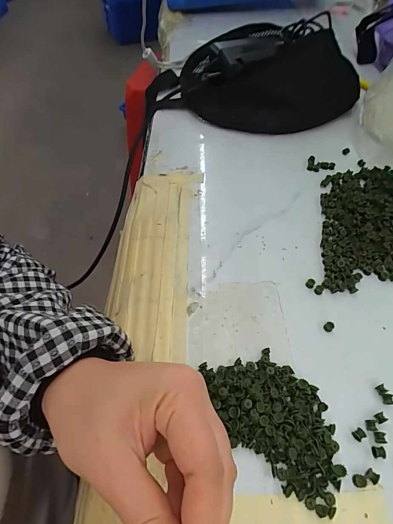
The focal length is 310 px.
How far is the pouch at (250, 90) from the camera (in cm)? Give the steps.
Edge pixels: (145, 106), (358, 73)
Actual span: about 30.1 cm
Span in pixels = sqrt((358 - 145)^2 + (106 - 73)^2) = 216 px
Depth = focal length * actual span / span in pixels = 310 * 30.1 / 216 = 43.2 cm
